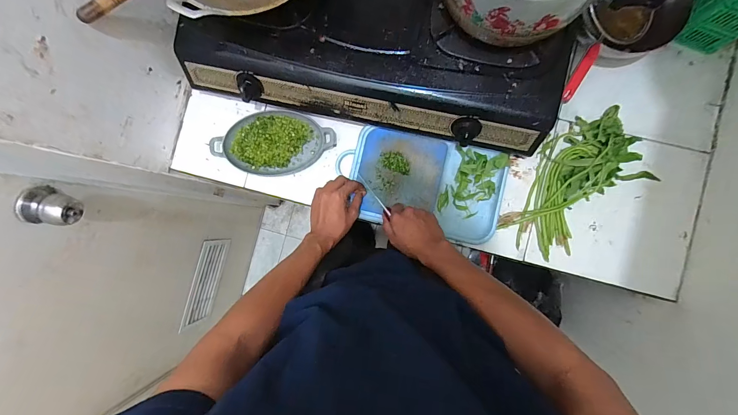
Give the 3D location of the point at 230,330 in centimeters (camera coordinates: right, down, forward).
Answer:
(-15.3, 13.6, 36.6)

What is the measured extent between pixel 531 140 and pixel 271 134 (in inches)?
19.69

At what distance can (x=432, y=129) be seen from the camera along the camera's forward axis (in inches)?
24.71

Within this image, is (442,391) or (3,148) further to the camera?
(3,148)

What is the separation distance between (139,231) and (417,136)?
700mm

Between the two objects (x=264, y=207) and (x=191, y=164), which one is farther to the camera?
(x=264, y=207)

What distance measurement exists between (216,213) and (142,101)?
21.63 inches

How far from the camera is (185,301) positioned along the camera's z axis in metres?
1.06

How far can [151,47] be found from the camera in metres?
0.60

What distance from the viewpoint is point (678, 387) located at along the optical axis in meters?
0.64

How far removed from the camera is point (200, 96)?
0.72m

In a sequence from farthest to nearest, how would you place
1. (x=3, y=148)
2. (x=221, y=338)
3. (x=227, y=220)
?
1. (x=227, y=220)
2. (x=3, y=148)
3. (x=221, y=338)

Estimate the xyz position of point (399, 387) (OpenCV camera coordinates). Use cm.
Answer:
(2.5, 15.1, 27.8)

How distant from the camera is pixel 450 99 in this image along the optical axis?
580mm

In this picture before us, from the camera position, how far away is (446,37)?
0.57 metres

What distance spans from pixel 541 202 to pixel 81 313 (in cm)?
100.4

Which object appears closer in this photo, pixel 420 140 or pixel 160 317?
pixel 420 140

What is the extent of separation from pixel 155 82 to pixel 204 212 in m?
0.49

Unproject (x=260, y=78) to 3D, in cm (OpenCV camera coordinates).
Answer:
(-20.2, -24.0, 61.7)

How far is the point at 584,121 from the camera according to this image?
0.66 meters

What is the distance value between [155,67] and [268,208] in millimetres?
895

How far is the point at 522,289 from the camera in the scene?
3.219ft

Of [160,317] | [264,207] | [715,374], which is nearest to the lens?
[715,374]
